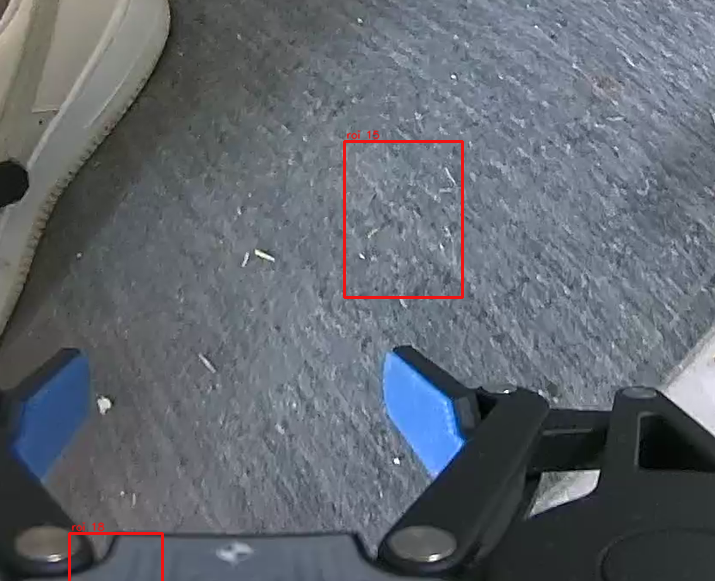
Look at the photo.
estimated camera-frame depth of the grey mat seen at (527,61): 223 mm
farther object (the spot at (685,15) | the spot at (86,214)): The spot at (86,214)
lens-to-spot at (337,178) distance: 246 mm
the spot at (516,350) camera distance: 205 mm
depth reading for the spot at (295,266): 244 mm
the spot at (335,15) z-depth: 264 mm
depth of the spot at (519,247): 211 mm
